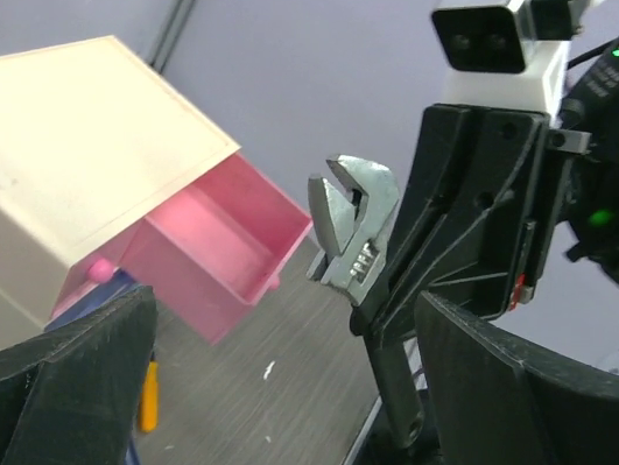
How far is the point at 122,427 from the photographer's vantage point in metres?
0.114

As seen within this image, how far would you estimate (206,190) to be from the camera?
0.495 metres

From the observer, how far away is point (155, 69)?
0.928 metres

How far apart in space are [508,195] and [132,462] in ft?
1.370

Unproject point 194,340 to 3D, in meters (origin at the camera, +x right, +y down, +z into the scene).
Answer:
(-0.147, 0.137, 0.570)

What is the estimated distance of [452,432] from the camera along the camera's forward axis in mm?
114

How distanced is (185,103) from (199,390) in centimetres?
32.7

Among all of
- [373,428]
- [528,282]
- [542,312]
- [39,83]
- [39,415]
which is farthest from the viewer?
[542,312]

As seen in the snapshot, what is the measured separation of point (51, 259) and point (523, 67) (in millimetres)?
284

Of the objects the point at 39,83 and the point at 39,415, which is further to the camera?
the point at 39,83

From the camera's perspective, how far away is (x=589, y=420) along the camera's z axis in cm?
6.3

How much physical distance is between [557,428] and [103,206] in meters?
0.310

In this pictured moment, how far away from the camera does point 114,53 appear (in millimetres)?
436

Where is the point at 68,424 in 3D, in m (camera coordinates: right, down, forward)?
(-0.047, 0.038, 0.086)

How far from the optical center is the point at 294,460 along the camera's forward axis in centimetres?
54.7

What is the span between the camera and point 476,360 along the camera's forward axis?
0.328 feet

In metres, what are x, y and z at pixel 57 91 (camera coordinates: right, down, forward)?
(-0.203, -0.114, 0.361)

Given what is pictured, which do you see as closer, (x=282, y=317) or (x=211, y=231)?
(x=211, y=231)

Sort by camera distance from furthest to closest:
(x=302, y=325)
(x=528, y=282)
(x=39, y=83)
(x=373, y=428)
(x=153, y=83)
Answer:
(x=302, y=325)
(x=373, y=428)
(x=153, y=83)
(x=39, y=83)
(x=528, y=282)

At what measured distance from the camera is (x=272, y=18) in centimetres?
79.5

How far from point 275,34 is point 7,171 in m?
0.614

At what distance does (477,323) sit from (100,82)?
398 millimetres
